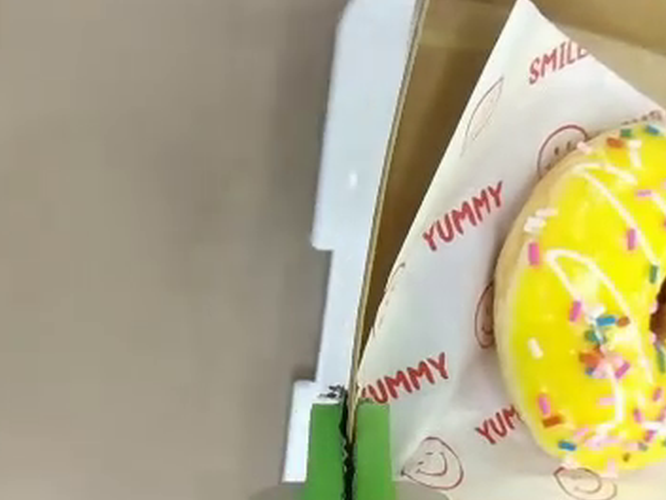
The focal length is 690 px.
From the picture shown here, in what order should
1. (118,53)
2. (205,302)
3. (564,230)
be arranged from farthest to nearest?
1. (205,302)
2. (118,53)
3. (564,230)

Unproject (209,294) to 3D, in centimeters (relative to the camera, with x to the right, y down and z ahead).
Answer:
(-8.4, 3.0, 46.5)

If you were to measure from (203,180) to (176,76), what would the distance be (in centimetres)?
7.0

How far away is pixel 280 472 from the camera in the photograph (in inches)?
20.09

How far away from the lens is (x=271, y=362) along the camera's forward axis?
0.484 meters

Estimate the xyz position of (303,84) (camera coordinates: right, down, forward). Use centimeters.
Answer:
(-1.8, -10.6, 43.4)

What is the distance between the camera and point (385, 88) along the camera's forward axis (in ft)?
1.428

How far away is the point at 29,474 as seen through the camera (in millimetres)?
486

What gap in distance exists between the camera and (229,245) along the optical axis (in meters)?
0.457

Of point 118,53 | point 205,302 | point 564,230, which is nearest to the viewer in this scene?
point 564,230

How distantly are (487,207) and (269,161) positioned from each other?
11.70 inches

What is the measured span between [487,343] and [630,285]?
40mm

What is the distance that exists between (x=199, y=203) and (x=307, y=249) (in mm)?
78

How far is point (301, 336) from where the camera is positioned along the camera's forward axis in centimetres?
48.1

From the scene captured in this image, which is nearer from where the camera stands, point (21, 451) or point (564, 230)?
point (564, 230)

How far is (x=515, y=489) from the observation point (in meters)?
0.172

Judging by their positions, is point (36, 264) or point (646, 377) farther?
point (36, 264)

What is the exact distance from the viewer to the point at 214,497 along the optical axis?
0.511 m

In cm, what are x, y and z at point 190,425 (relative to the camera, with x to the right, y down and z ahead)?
(-10.5, 12.8, 49.1)

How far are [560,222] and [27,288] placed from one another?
1.307 ft

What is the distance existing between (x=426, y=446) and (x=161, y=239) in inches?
12.52

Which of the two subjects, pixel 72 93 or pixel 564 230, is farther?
pixel 72 93

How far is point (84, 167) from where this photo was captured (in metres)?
0.430
